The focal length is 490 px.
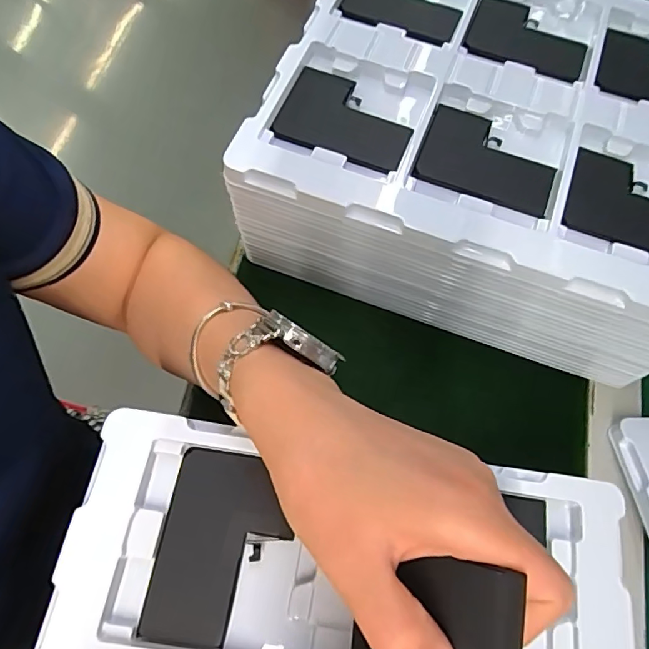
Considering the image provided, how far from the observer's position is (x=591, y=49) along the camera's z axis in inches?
14.76

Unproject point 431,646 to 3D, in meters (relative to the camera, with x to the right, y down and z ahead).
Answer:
(0.035, 0.106, 0.156)

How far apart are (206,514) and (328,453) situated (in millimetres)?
107

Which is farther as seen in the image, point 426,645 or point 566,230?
point 566,230

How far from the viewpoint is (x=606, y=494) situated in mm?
251

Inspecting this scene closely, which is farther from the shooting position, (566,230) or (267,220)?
(267,220)

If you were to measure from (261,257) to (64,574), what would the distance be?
9.89 inches

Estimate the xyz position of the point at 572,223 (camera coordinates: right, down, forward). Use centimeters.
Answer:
(16.0, -6.5, 30.9)

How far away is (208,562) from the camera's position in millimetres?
247

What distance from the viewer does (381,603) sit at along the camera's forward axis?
158mm

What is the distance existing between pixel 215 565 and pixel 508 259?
234 mm

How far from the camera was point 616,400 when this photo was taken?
36.4cm

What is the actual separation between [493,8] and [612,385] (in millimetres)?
313

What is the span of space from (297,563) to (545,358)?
241 mm

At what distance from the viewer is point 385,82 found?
35.6 cm

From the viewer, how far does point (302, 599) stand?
0.238m

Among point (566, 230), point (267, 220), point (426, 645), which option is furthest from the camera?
point (267, 220)

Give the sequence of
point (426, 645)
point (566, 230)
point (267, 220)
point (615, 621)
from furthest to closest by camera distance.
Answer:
1. point (267, 220)
2. point (566, 230)
3. point (615, 621)
4. point (426, 645)

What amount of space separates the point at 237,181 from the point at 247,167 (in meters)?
0.014

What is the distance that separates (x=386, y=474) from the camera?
0.174 meters

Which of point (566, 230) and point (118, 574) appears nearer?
point (118, 574)

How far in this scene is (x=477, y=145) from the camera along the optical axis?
0.333m

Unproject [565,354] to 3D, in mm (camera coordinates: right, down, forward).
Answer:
(179, 22, 353)
